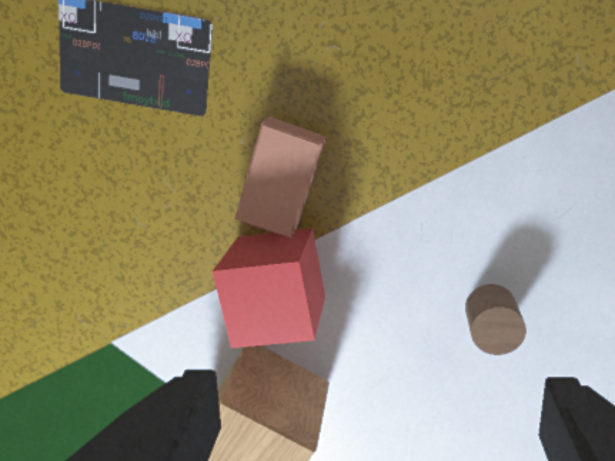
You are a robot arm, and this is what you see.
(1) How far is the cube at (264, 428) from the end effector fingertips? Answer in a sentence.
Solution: That's about 21.6 cm.
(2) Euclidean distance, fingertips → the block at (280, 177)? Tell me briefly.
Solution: 19.9 cm away.
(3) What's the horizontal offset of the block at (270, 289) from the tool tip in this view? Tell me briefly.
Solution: Something like 5.9 cm left.
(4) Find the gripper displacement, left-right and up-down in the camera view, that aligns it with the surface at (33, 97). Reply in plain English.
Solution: Needs 20.4 cm left and 3.1 cm up to point at the surface at (33, 97).
